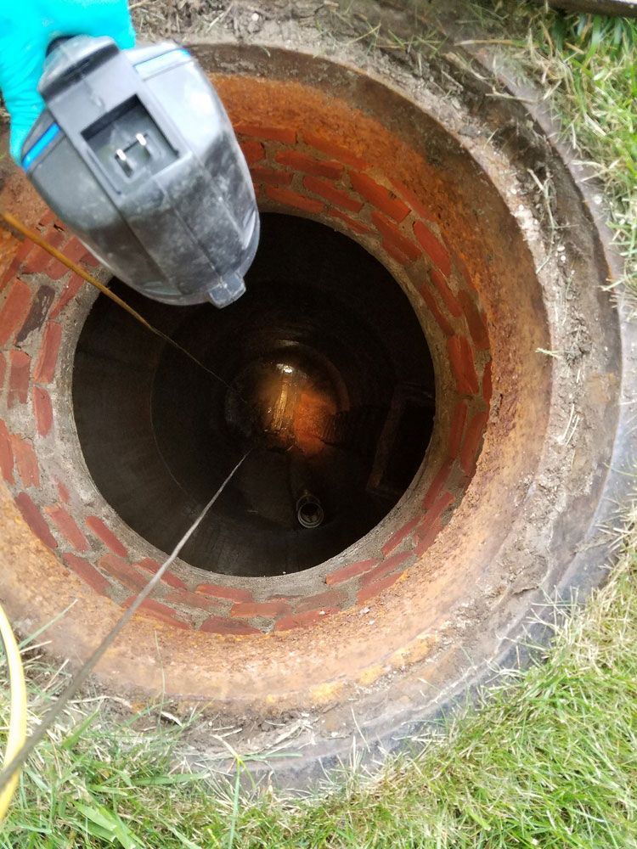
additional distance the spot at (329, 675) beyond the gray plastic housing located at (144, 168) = 22.1 cm.
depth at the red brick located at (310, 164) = 97.3 cm.
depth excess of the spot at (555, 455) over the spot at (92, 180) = 19.4 cm.
